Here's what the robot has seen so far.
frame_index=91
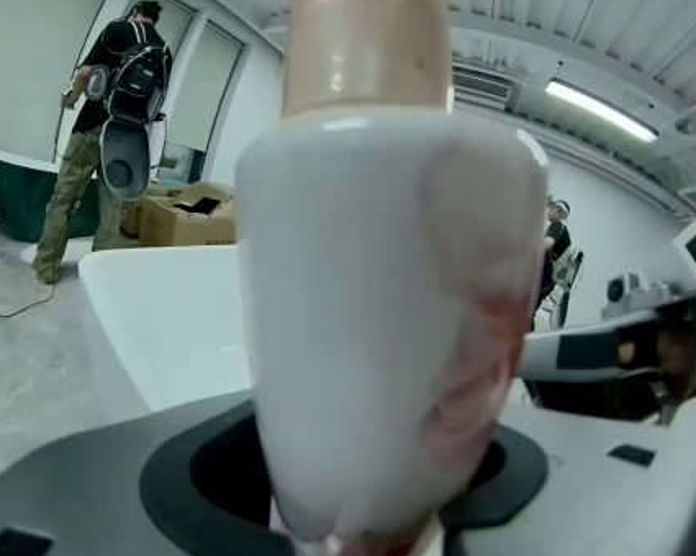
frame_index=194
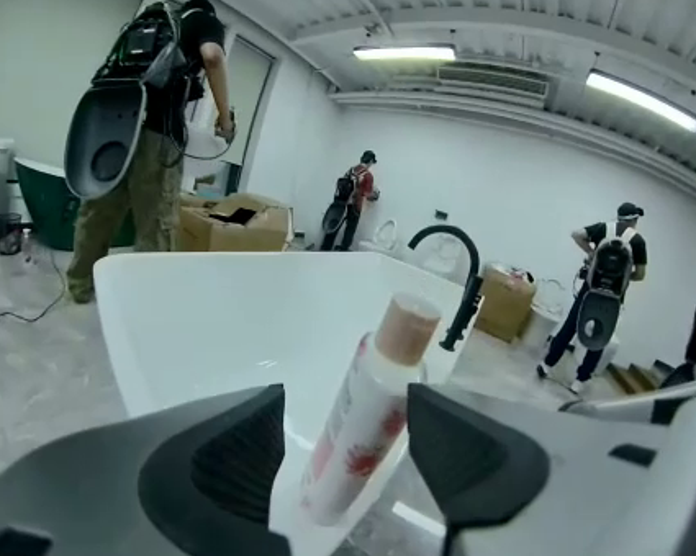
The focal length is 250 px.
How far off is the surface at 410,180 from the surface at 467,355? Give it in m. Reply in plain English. About 2.70 m.
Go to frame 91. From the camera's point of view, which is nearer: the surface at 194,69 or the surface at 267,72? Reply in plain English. Going with the surface at 194,69.
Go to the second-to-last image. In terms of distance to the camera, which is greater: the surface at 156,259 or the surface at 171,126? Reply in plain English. The surface at 171,126 is further.
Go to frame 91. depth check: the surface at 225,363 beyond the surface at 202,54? no
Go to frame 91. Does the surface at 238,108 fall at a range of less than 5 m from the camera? yes
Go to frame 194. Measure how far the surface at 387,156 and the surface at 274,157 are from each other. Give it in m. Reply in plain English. Best guess: 1.77 m.
